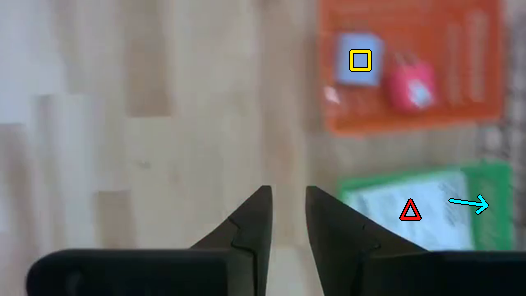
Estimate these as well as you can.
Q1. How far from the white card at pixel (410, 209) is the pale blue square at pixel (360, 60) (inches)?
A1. 5.9 in.

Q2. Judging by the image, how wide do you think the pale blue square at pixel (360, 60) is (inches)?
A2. 1.8 in.

